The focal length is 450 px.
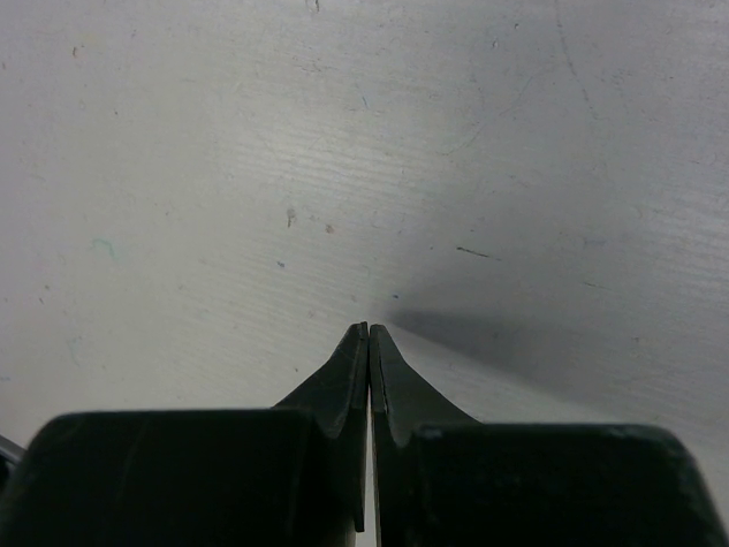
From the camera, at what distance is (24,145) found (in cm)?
20.2

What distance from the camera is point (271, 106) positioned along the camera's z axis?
0.472 ft

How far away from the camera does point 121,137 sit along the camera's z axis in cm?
17.6

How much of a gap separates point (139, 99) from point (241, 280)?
0.075m

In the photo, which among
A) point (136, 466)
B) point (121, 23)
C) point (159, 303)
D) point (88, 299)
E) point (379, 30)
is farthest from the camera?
point (88, 299)

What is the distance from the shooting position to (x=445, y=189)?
132 mm

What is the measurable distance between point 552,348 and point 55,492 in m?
0.135

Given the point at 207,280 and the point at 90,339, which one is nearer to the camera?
the point at 207,280

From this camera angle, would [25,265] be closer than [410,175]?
No

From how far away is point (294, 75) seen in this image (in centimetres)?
13.7

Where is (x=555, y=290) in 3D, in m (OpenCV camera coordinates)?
(0.056, 0.005, 0.131)

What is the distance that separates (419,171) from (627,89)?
0.055 metres

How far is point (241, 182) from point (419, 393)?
0.107 metres

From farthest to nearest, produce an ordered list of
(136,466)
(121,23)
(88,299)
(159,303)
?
(88,299), (159,303), (121,23), (136,466)

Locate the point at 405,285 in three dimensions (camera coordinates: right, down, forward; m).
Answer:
(0.014, 0.004, 0.151)

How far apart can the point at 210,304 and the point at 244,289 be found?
2.3cm

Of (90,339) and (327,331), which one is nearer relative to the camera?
(327,331)

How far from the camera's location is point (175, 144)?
166 mm

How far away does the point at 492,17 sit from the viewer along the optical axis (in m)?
0.109

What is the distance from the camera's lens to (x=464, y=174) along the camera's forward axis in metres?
0.128

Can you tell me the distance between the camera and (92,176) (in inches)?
7.56

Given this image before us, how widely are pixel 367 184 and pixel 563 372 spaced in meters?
0.085

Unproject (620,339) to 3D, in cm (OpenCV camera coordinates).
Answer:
(7.4, 1.9, 12.9)
